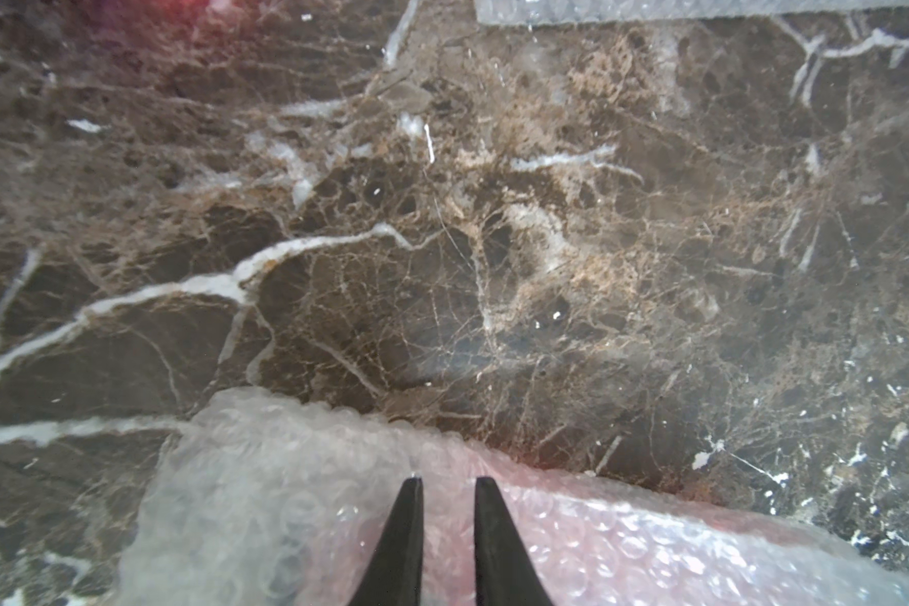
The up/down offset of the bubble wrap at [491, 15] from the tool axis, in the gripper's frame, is 5 in up.
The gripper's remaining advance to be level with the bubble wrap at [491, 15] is 4 in.
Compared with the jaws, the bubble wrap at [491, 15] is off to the right.
